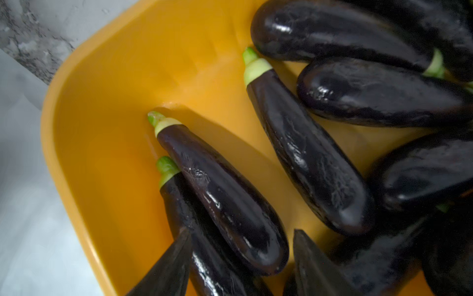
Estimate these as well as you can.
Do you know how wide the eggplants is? 0.038 metres.
